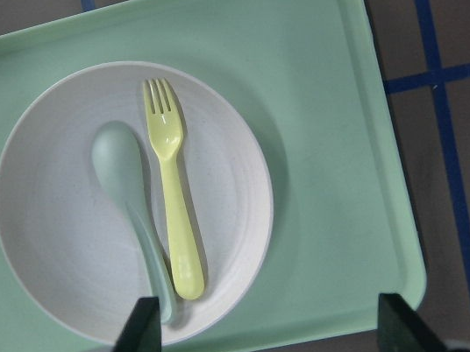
how far forward must the claw go to be level with the plate at (74, 255)
(Unit: inches)

Counting only the direction the gripper points, the plate at (74, 255) is ahead of the jaw tips by 5.5 in.

Tell me if the tool tip is pointed at the plate at (74, 255) with no more than 2 in of miss.

No

